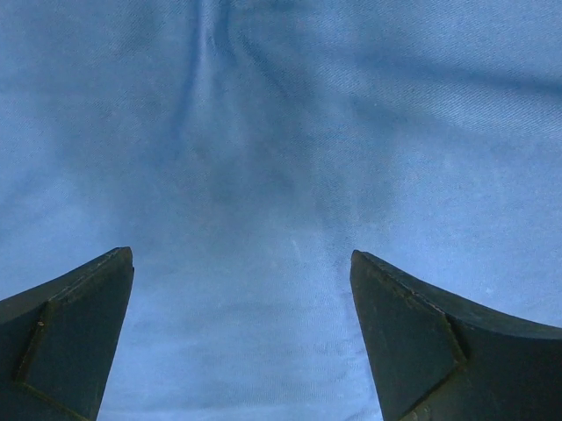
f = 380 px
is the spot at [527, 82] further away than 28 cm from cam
no

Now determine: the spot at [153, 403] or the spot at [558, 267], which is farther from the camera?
spot at [153, 403]

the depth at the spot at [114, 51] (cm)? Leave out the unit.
14.6

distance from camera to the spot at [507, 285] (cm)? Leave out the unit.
18.3

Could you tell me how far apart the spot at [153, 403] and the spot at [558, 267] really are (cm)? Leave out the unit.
25.8

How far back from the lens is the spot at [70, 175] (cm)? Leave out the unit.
17.7

